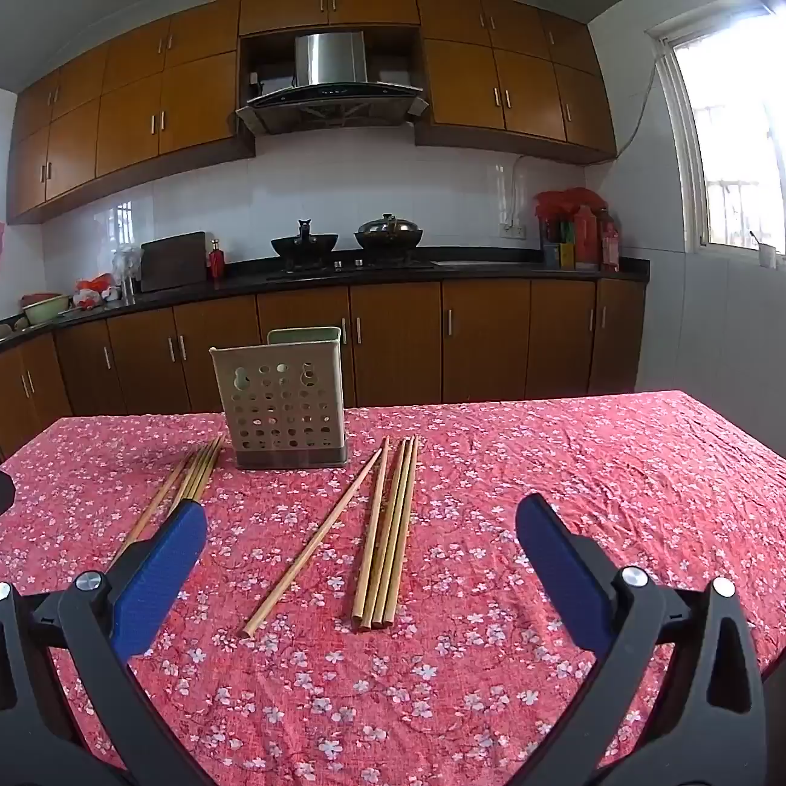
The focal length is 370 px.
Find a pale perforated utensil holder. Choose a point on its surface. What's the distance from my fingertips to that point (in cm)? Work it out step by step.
Where the fingertips would meet: pixel (365, 495), depth ≈ 12.9 cm
Pale perforated utensil holder: pixel (280, 389), depth ≈ 36.7 cm
Ahead = object depth − fingertip depth = 36.7 − 12.9 = 23.8 cm
Right of the fingertips ≈ -8.3 cm
Down from the fingertips ≈ -4.0 cm
Distance = √(ahead² + right² + down²) = √(23.8² + (-8.3)² + (-4.0)²) = 25.5 cm
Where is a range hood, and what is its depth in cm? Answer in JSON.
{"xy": [331, 94], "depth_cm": 123.0}
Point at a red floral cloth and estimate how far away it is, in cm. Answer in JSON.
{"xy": [451, 694], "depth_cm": 15.8}
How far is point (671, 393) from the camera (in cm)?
52.8
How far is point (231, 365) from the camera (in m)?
0.35
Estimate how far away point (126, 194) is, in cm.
167.6
